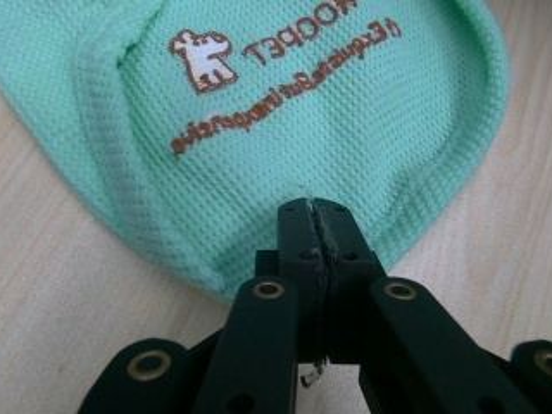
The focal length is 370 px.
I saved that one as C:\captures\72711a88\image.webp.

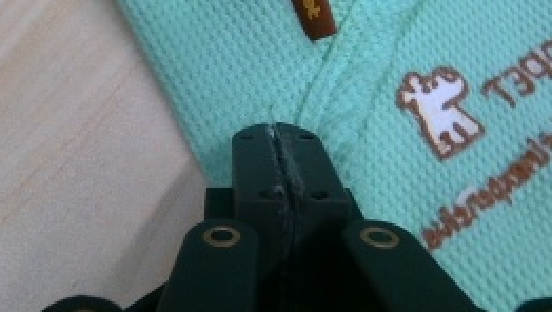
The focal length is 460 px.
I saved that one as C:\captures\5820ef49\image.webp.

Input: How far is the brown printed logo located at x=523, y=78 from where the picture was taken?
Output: 12.7 cm
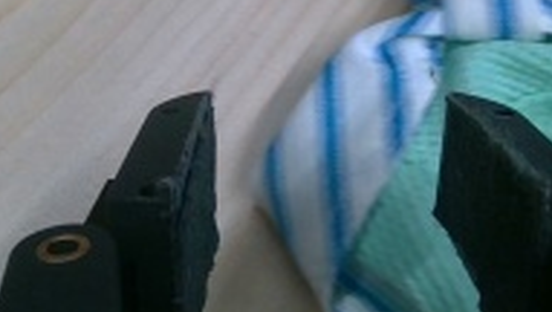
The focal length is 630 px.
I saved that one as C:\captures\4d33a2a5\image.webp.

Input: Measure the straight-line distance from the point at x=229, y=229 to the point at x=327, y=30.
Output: 5.6 cm
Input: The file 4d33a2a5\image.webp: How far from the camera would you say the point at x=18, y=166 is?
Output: 14.0 cm
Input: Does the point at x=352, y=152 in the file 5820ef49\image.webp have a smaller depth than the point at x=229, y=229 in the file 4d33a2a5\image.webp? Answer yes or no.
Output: Yes
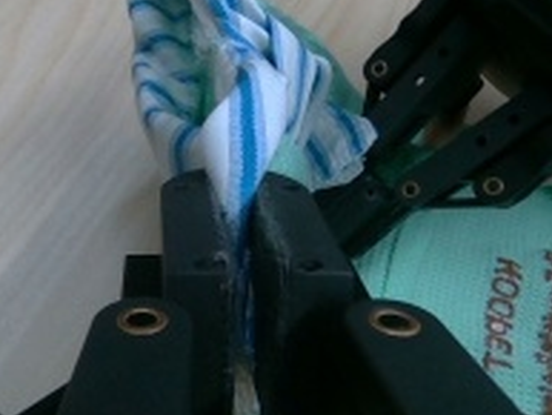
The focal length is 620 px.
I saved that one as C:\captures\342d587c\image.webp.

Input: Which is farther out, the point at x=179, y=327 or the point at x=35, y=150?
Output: The point at x=35, y=150
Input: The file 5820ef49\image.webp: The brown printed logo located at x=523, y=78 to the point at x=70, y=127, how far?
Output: 11.9 cm
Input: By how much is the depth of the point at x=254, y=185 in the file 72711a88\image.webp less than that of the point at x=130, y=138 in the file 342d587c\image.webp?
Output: 13.3 cm
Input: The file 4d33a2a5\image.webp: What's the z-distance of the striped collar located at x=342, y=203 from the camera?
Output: 12.4 cm
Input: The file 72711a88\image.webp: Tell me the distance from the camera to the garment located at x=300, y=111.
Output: 12.6 cm
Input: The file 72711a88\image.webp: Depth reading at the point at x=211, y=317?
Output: 9.0 cm
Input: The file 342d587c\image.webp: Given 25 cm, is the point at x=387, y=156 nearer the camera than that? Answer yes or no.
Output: Yes
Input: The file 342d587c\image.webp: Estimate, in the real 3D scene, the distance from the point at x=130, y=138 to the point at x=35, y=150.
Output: 3.6 cm
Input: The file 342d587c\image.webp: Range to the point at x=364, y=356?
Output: 6.9 cm
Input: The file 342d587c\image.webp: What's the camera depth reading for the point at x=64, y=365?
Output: 18.3 cm
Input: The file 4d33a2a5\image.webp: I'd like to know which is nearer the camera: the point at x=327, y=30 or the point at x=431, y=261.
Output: The point at x=431, y=261
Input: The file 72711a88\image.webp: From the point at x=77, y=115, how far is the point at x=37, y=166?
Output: 1.9 cm
